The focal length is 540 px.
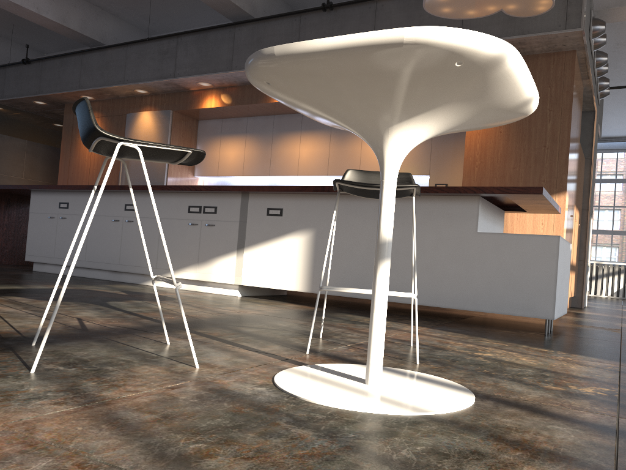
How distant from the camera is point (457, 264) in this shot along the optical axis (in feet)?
12.6

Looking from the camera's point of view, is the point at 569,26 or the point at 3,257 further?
the point at 3,257

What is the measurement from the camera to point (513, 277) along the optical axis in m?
3.66

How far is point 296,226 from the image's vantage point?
4.49 m

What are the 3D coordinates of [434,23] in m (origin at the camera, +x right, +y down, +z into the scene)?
(1.04, -2.37, 5.75)

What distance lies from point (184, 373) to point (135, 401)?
0.35m

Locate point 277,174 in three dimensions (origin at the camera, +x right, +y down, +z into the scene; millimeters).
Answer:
(-853, -1043, 7838)

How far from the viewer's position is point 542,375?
2.11 metres

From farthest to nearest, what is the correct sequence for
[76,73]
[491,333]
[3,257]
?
1. [76,73]
2. [3,257]
3. [491,333]

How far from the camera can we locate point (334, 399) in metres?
1.48

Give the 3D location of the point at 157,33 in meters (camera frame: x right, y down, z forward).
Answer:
(-3.02, -3.60, 9.15)

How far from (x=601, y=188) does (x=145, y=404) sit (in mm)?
14485

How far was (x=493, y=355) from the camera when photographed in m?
2.51

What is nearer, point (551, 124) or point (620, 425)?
point (620, 425)

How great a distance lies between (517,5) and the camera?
15.1ft

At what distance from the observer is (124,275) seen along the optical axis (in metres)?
5.49

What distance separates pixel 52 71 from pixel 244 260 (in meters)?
6.28

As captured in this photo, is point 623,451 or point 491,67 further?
point 491,67

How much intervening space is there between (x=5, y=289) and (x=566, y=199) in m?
5.04

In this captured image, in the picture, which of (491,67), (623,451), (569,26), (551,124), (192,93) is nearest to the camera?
(623,451)

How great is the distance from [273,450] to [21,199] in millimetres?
7400

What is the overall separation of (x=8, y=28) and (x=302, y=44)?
33.9 feet

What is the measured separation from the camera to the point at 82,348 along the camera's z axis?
1.94 m
